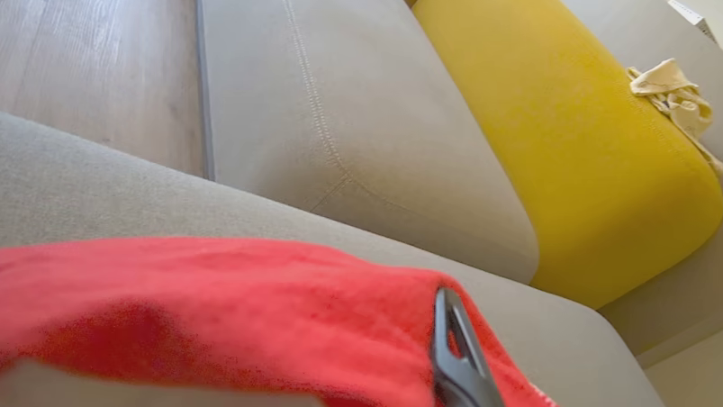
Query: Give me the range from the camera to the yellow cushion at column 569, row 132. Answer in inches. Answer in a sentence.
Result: From where the picture was taken, the yellow cushion at column 569, row 132 is about 35.3 inches away.
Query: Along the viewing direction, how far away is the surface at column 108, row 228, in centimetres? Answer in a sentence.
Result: From where the picture was taken, the surface at column 108, row 228 is about 29.7 centimetres away.
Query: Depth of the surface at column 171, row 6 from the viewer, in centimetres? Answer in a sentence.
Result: The surface at column 171, row 6 has a depth from the camera of 122.3 centimetres.
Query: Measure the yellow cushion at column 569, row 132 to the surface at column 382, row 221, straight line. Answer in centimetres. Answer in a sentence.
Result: The surface at column 382, row 221 lies at a distance from the yellow cushion at column 569, row 132 of about 53.2 centimetres.
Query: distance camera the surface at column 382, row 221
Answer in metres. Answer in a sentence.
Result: Along the camera's viewing axis, the surface at column 382, row 221 is 0.598 metres out.
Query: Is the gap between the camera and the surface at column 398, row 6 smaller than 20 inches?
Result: No.
